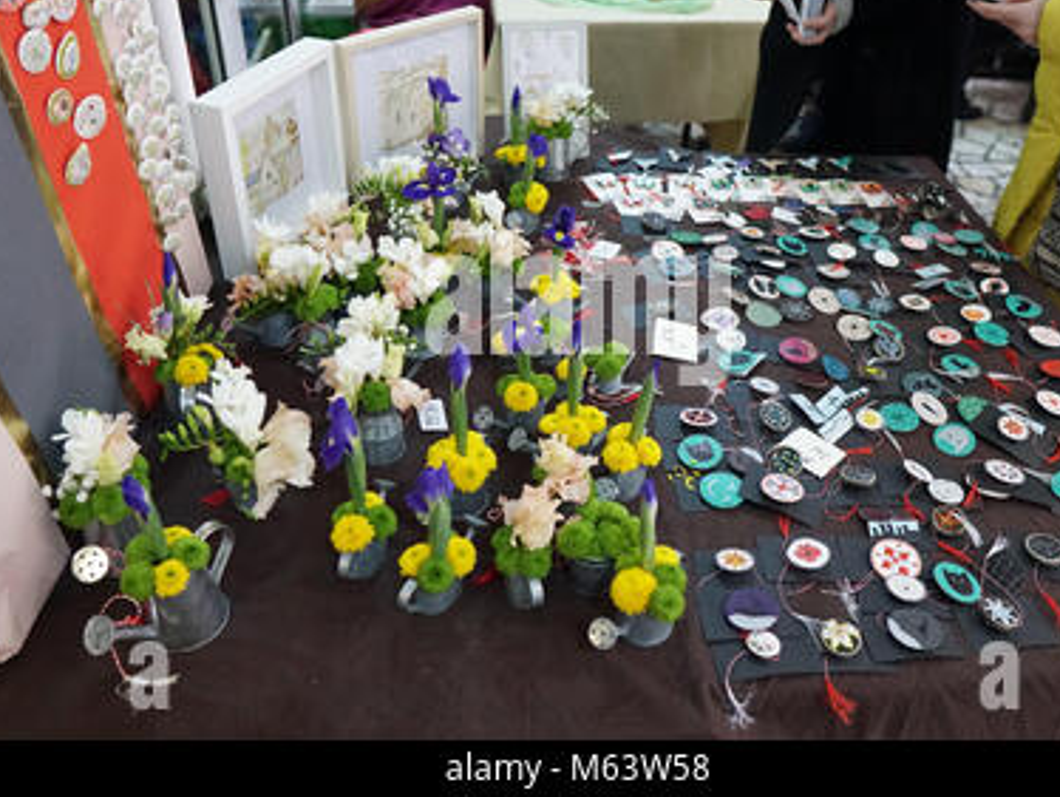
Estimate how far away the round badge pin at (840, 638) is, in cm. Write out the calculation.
Edge pixels: (817, 638), (862, 638)
Actual size ≈ 4.5 cm
Size in pixels = 862 − 817 = 45 px
Focal length ≈ 850 px
Depth = focal length × actual size / size in pixels = 850 × 4.5 / 45 = 85.0 cm
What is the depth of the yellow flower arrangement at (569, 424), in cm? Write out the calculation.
Edge pixels: (538, 426), (608, 425)
Actual size ≈ 8.2 cm
Size in pixels = √((608 − 538)² + (426 − 425)²) = 70 px
Depth = focal length × actual size / size in pixels = 850 × 8.2 / 70 = 99.6 cm
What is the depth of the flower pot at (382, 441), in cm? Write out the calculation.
Edge pixels: (382, 411), (382, 467)
Actual size ≈ 6.8 cm
Size in pixels = 467 − 411 = 56 px
Depth = focal length × actual size / size in pixels = 850 × 6.8 / 56 = 103.2 cm
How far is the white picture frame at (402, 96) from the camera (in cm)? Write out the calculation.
Edge pixels: (479, 10), (350, 180)
Actual size ≈ 37.8 cm
Size in pixels = √((479 − 350)² + (180 − 10)²) = 213 px
Depth = focal length × actual size / size in pixels = 850 × 37.8 / 213 = 150.8 cm
